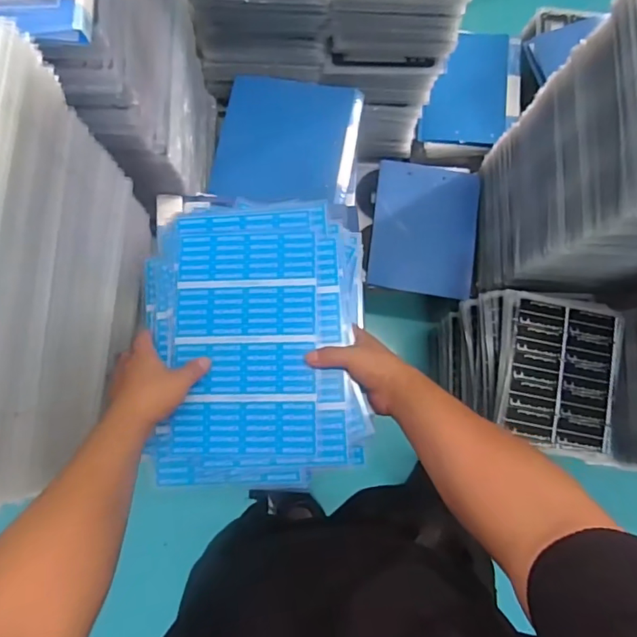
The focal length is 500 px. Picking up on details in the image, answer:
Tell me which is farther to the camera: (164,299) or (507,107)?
(507,107)

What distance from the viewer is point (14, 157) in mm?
353

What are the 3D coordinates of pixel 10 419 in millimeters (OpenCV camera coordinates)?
(-231, 76, 375)

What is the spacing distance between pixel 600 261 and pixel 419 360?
1.899ft

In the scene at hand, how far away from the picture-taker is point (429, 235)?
3.886 feet

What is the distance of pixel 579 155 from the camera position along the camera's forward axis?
2.546 ft

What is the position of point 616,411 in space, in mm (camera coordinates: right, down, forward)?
(563, 175, 943)

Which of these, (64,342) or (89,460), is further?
(64,342)

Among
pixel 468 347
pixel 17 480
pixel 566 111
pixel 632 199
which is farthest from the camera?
pixel 468 347

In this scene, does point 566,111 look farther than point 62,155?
Yes

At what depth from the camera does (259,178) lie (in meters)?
0.897

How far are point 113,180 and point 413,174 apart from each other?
814 mm

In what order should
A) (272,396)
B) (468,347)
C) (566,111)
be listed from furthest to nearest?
1. (468,347)
2. (566,111)
3. (272,396)

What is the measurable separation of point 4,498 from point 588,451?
897mm

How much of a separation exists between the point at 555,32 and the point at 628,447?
3.238ft

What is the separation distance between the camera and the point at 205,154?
925 mm

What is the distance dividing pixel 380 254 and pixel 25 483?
894 mm

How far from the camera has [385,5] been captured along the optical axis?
815 mm

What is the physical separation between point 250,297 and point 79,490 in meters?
0.282

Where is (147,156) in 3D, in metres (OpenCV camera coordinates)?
(-0.215, -0.204, 0.628)

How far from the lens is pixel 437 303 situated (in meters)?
1.342

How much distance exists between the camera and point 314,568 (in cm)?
37.8

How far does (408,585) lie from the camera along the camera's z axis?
342 millimetres
